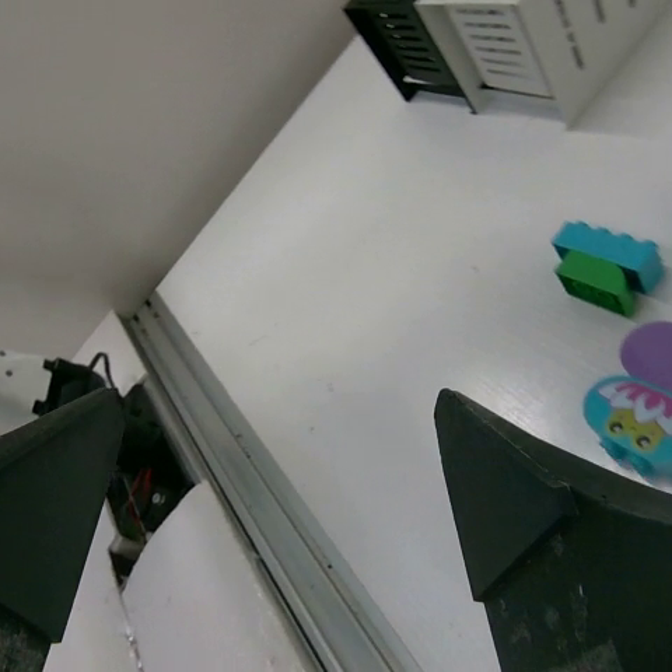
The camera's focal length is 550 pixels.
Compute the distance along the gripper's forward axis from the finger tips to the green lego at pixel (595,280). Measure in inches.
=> 6.7 inches
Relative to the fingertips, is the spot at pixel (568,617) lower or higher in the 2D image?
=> lower
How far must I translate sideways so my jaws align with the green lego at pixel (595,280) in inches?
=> 7.7 inches right
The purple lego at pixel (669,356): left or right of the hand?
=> right
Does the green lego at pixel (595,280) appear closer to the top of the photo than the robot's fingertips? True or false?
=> true
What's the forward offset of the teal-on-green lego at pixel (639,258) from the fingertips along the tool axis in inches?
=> 6.8 inches
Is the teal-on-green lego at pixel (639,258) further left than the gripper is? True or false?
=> false
